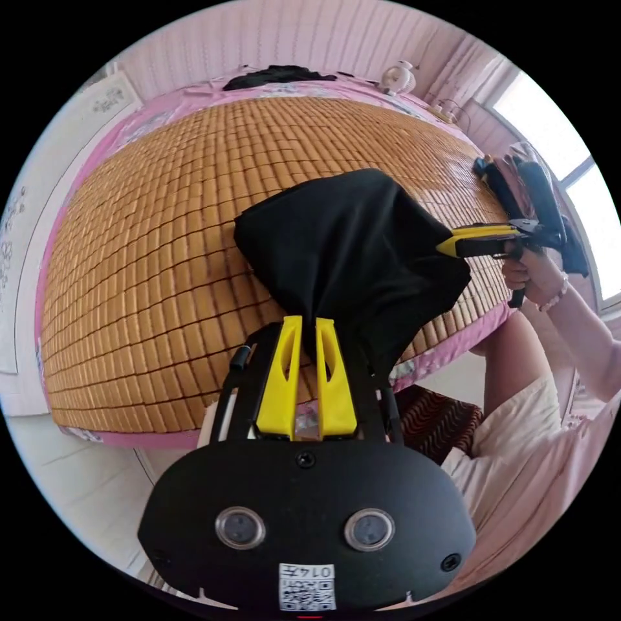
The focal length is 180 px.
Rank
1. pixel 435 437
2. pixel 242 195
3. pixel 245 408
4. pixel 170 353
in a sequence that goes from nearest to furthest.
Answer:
1. pixel 245 408
2. pixel 170 353
3. pixel 242 195
4. pixel 435 437

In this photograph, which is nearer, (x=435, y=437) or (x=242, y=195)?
(x=242, y=195)

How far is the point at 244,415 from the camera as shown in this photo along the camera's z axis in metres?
0.06

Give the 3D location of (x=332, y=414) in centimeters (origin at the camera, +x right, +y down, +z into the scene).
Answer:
(0.7, 3.8, 6.4)

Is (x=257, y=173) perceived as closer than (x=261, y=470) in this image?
No

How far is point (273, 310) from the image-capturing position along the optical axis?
23.7 centimetres

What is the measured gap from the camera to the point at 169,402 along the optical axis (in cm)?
19.3

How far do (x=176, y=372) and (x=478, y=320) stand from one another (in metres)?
0.57

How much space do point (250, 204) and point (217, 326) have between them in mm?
212

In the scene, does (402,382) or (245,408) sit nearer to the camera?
(245,408)

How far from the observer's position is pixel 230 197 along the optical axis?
0.27 meters

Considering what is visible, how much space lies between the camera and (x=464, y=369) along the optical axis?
1052 millimetres

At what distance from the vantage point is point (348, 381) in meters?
0.08

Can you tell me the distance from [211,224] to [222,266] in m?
0.09

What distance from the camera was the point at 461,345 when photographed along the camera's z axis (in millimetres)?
314

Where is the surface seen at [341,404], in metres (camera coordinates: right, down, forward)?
(0.011, 0.036, 0.068)

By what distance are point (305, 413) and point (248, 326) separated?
5.40 inches

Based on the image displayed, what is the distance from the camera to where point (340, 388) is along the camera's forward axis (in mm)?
75

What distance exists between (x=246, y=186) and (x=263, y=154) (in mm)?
117

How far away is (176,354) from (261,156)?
0.42 metres

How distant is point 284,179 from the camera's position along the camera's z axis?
0.29m

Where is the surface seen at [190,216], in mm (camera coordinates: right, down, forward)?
(-214, -173, 246)

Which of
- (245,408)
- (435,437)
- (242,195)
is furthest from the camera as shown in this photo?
(435,437)
